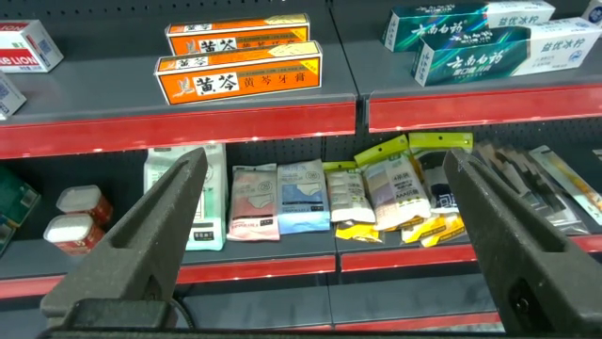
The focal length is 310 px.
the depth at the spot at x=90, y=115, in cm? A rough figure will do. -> From the lens, the spot at x=90, y=115 is about 36 cm away.
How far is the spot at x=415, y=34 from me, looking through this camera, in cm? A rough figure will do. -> Looking through the camera, the spot at x=415, y=34 is about 42 cm away.
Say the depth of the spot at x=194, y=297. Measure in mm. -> Measured from the camera, the spot at x=194, y=297 is 991 mm away.
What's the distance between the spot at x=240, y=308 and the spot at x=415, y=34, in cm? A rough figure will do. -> Measured in 3D, the distance from the spot at x=240, y=308 to the spot at x=415, y=34 is 90 cm.
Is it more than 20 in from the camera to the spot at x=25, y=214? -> yes
